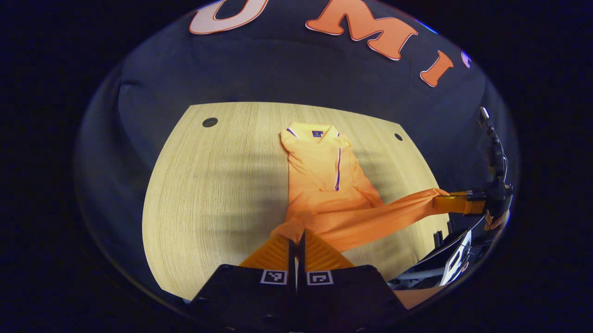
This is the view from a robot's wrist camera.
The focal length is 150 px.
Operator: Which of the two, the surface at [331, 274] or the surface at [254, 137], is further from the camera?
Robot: The surface at [254, 137].
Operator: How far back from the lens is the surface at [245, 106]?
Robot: Around 50.6 centimeters.
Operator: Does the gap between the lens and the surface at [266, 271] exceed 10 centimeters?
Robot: No.
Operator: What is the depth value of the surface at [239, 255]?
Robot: Around 23.2 centimeters.
